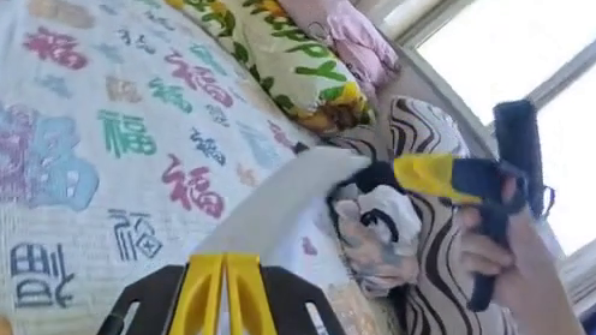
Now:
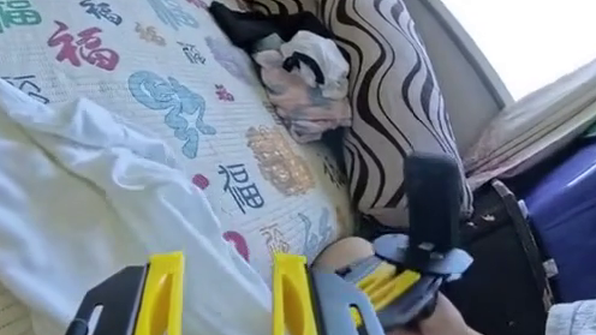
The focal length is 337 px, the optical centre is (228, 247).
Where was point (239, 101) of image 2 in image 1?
[321, 255]
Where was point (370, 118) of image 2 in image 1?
[437, 279]
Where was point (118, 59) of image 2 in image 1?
[223, 205]
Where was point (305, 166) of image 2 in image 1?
[373, 324]
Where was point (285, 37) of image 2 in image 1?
[363, 189]
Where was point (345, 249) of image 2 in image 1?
out of view
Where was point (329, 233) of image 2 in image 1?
out of view
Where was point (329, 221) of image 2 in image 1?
out of view
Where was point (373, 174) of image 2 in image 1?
out of view
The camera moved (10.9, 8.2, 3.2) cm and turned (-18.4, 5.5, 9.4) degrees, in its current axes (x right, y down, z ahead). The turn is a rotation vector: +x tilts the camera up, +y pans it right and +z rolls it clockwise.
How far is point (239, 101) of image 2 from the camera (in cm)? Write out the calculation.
Match in image 1: (321, 255)
Lens distortion: too large to triangulate
Depth by eye ≈ 80.2 cm
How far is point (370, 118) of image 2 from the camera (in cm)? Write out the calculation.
Match in image 1: (437, 279)
Lens distortion: too large to triangulate
Depth by eye ≈ 89.2 cm
